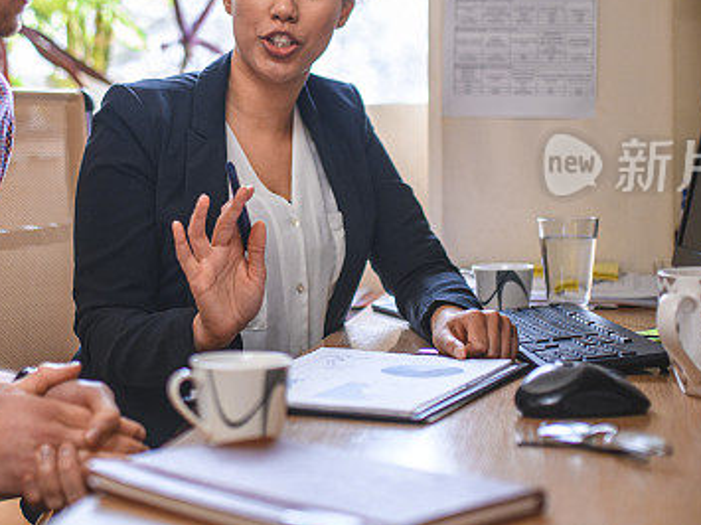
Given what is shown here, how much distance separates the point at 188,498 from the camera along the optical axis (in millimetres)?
724

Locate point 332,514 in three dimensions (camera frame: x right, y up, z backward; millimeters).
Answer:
(-11, -140, -701)

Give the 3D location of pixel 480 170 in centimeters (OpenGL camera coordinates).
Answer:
(26, 19, -254)

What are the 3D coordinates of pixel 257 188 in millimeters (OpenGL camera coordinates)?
(-138, 110, -1807)

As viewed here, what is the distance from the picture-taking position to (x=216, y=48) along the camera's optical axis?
3.10 metres

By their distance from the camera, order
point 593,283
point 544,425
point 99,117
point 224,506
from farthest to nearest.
point 593,283, point 99,117, point 544,425, point 224,506

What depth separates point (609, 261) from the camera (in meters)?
2.52

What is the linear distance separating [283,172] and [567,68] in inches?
34.2

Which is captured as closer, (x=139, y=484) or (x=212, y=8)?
(x=139, y=484)

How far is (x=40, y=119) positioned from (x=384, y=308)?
72cm

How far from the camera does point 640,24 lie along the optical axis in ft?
8.23

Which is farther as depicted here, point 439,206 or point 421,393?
point 439,206

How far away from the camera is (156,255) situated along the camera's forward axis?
1.64m

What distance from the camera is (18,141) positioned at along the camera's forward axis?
82.1 inches

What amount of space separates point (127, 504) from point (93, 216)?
0.89 meters

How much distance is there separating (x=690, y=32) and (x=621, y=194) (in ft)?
1.14

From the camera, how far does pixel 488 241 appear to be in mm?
2553

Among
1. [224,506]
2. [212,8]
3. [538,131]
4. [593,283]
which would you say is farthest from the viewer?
[212,8]

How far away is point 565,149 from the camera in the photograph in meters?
2.53

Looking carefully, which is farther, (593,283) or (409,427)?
(593,283)

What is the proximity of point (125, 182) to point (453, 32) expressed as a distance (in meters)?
1.09

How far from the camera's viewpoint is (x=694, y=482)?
2.87 ft

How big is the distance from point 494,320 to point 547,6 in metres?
1.21
